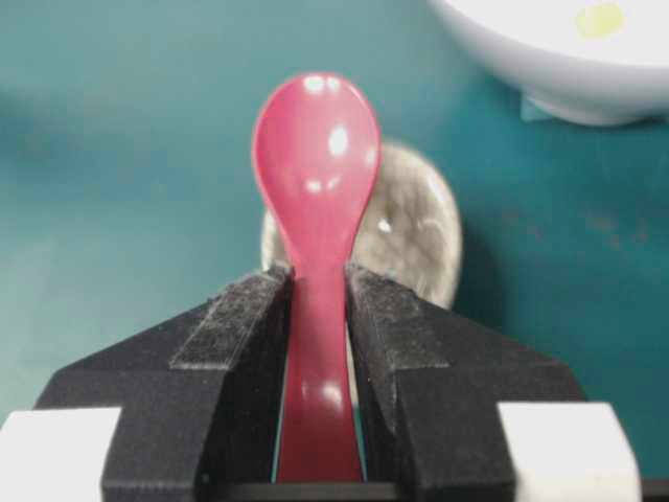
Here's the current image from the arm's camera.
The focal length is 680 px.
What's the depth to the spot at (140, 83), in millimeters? Its depth is about 306 mm.
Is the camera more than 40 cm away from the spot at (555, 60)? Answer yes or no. no
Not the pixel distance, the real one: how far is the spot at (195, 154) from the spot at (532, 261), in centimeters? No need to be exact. I'd say 14 cm.
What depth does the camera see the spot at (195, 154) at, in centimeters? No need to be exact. 28 cm from the camera.
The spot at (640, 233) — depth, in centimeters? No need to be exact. Looks like 24 cm.
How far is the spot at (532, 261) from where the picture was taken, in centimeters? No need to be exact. I'd estimate 23 cm.
